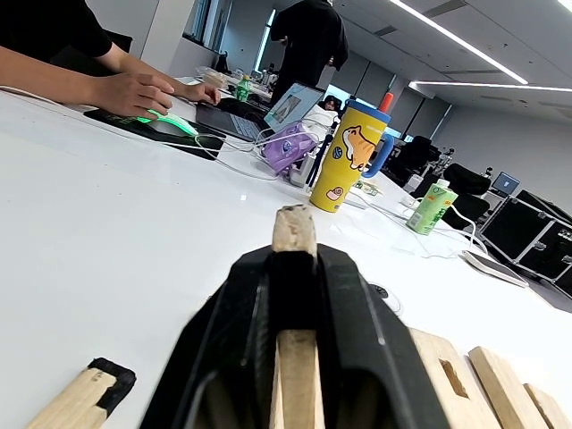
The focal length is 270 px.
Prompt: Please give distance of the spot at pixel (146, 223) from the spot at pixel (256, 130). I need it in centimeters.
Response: Roughly 79.8 cm in a straight line.

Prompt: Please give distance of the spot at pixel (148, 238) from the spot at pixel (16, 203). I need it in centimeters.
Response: Roughly 11.0 cm in a straight line.

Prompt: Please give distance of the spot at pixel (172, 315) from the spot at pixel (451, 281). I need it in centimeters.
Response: Roughly 48.1 cm in a straight line.

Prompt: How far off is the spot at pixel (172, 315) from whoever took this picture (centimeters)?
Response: About 20.1 cm.

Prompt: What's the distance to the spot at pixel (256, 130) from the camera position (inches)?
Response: Maybe 39.0 in.

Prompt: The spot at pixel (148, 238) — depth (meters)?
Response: Estimated at 0.265 m.

